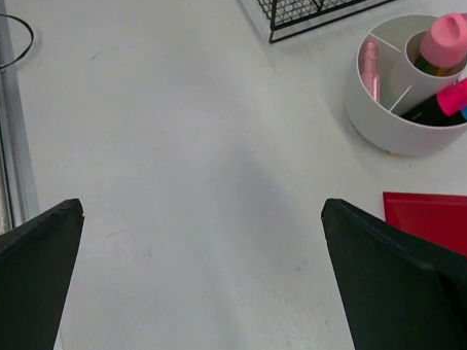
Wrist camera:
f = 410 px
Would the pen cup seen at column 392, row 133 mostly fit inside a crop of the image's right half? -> Yes.
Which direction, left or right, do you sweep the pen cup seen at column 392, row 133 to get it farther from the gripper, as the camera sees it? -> Right.
